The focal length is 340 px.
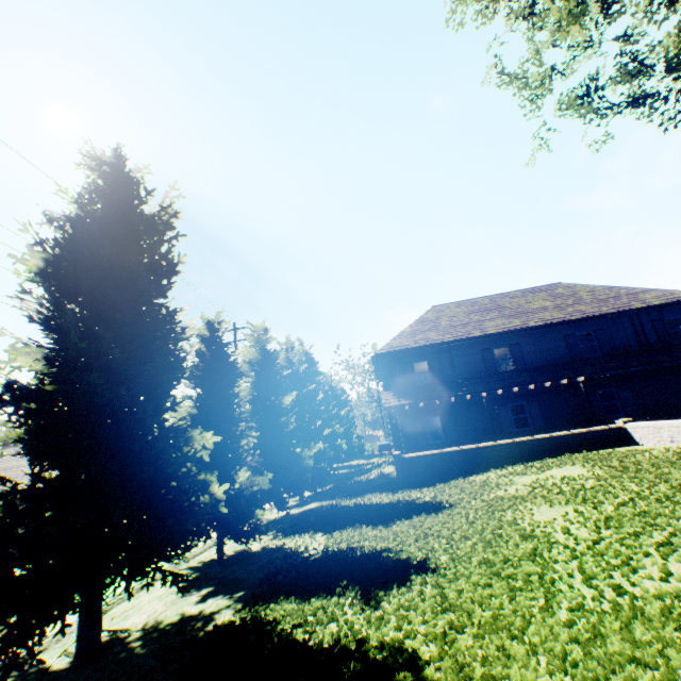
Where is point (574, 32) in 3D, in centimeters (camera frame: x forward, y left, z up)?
(966, -663, 874)

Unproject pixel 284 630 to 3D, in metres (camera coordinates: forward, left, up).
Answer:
(5.75, 0.94, -4.90)

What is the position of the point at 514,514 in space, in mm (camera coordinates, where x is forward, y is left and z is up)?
(7965, -4070, -4070)

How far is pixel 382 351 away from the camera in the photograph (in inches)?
874

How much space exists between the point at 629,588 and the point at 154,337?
30.3 ft

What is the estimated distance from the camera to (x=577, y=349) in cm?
2061

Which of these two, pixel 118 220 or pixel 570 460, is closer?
pixel 118 220

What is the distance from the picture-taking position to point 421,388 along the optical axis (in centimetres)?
2106

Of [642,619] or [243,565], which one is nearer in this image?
[642,619]

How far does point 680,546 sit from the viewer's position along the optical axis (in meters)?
4.71

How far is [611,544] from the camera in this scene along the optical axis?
5129mm

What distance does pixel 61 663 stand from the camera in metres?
6.61

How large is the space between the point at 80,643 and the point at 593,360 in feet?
80.7

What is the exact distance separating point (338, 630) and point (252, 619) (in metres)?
2.78

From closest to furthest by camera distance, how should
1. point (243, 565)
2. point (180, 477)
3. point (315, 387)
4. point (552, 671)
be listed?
point (552, 671)
point (180, 477)
point (243, 565)
point (315, 387)

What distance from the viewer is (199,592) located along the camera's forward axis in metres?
9.22

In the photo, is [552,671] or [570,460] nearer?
[552,671]

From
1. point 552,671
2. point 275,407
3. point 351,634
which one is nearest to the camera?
point 552,671

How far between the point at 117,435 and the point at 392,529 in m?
7.48

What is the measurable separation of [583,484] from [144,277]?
12666 millimetres

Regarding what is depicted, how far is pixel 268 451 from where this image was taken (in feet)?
57.7

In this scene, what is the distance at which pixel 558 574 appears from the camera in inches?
189

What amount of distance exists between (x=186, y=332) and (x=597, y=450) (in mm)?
16563
